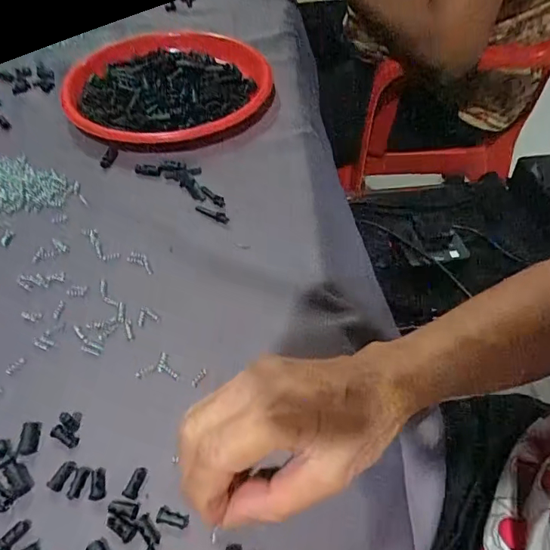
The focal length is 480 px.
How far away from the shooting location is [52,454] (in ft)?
0.949

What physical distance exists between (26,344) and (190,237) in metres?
0.146

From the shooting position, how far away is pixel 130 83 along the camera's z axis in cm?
49.7

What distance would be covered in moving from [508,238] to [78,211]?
1.617ft

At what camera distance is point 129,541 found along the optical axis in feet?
0.848

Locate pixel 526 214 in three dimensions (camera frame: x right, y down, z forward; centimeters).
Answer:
(31.7, -7.6, 60.7)

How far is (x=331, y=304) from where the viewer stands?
0.360m

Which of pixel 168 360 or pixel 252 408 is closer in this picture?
pixel 252 408

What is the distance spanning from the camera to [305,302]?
356mm

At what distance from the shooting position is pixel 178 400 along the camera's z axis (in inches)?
12.22

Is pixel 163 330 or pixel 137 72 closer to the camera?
pixel 163 330

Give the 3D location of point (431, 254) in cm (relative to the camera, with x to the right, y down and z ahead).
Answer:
(18.1, -2.4, 55.5)

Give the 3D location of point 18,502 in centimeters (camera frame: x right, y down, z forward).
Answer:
(-14.5, 12.9, 27.2)

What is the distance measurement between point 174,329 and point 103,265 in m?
0.088

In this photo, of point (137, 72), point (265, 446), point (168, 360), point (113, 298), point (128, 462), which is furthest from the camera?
point (137, 72)

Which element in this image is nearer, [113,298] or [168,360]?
[168,360]

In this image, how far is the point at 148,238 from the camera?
0.401m

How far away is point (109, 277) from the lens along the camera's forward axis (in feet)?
1.234

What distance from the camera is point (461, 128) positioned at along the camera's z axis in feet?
2.320

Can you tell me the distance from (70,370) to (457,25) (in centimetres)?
61.1

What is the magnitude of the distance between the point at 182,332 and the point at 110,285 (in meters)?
0.073

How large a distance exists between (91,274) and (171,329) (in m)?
0.084

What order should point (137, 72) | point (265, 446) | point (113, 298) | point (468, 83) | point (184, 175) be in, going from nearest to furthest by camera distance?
point (265, 446), point (113, 298), point (184, 175), point (137, 72), point (468, 83)
